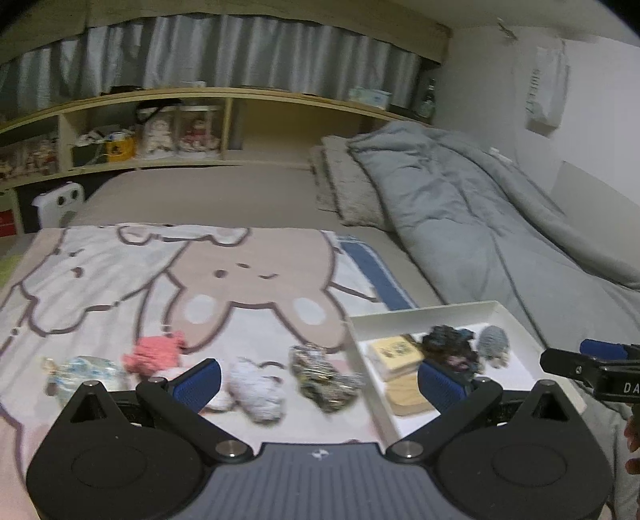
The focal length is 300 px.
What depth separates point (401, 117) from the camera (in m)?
1.062

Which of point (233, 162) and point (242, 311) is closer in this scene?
point (242, 311)

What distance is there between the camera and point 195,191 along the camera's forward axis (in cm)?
80.0

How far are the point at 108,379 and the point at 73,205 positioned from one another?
3.134ft

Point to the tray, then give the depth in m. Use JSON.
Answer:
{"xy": [424, 316], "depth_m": 0.448}

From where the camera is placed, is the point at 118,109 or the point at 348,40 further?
the point at 348,40

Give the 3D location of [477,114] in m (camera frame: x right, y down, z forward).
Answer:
(0.717, -0.812, 1.044)

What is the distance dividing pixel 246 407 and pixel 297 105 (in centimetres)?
127.5

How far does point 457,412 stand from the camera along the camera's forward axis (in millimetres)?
74

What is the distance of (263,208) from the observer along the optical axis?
2.598 feet

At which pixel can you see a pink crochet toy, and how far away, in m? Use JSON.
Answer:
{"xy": [156, 352], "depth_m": 0.291}

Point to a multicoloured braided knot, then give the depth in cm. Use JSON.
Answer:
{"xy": [324, 378], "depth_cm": 33.6}

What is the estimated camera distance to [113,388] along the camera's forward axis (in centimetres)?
25.4

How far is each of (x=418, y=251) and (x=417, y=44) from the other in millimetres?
1257

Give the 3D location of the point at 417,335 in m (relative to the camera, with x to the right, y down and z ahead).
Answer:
(0.156, 0.067, 0.456)

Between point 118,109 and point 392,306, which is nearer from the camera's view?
point 392,306

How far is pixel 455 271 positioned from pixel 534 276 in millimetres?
172

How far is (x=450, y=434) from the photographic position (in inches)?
2.53

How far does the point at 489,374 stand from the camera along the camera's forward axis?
40.5 centimetres

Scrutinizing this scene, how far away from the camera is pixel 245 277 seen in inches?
19.98
